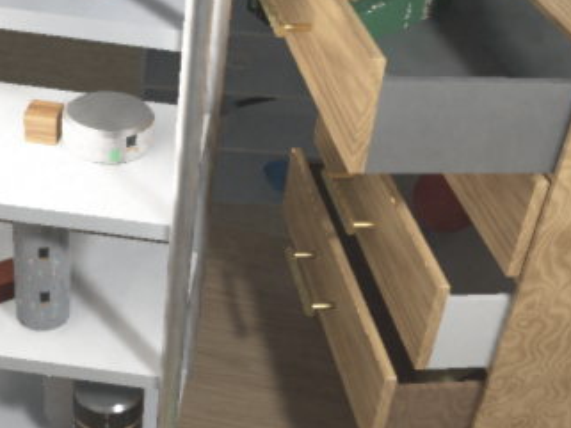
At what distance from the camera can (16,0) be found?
28.98 inches

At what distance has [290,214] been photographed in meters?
1.277

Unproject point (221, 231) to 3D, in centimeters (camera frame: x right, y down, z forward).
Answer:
(-9.7, 2.7, 146.8)

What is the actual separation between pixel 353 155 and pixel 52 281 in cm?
32.8

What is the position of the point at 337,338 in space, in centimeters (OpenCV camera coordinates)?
(5.6, 13.7, 107.8)

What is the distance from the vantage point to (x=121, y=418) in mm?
979

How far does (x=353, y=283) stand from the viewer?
1042mm

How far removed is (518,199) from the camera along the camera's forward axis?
2.813ft

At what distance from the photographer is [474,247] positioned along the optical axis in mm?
1107

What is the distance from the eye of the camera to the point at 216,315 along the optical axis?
1306 mm

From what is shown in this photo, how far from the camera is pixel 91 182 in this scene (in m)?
0.863

